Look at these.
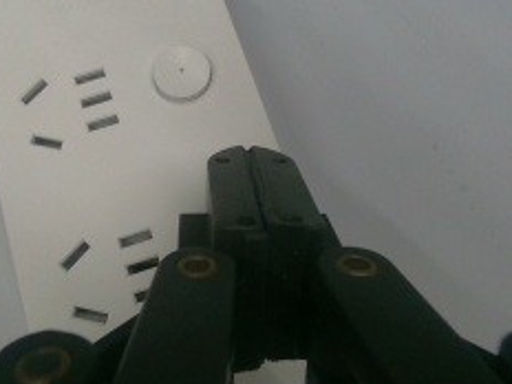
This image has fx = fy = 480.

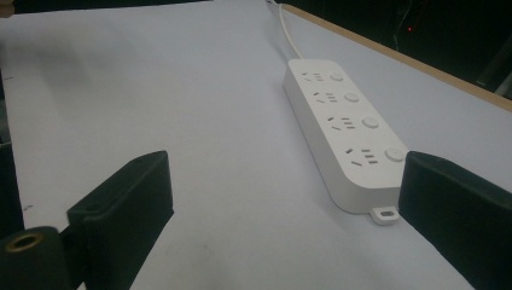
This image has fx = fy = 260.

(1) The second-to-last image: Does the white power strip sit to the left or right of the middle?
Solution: Left.
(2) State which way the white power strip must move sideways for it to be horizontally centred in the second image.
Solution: Left.
